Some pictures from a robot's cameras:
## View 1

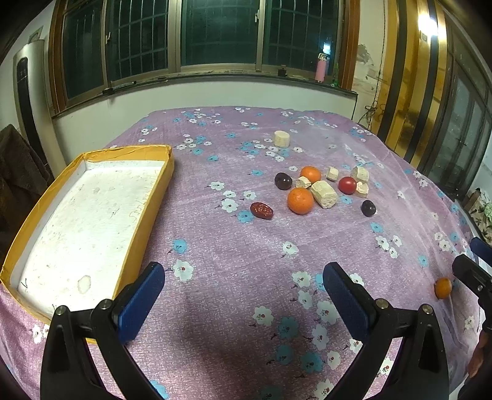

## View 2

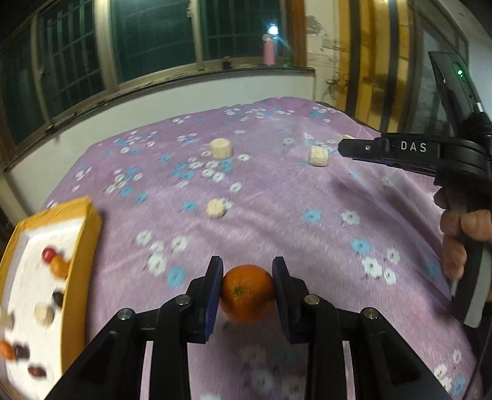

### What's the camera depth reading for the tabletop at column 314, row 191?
259 mm

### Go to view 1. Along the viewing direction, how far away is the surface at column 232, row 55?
1036 mm

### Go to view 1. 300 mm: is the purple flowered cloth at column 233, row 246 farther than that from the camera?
no

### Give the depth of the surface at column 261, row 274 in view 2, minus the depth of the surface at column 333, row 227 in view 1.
-125 mm

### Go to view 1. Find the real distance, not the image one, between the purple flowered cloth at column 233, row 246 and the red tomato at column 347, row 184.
206 mm

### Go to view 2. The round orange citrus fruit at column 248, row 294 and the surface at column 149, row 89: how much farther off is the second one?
882 mm

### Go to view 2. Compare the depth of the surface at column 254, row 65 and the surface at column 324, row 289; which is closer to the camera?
the surface at column 324, row 289

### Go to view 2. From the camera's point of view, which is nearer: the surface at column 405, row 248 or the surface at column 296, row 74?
the surface at column 405, row 248

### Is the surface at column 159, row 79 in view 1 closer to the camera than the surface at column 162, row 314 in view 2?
no

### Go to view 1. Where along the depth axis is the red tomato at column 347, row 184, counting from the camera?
273 mm

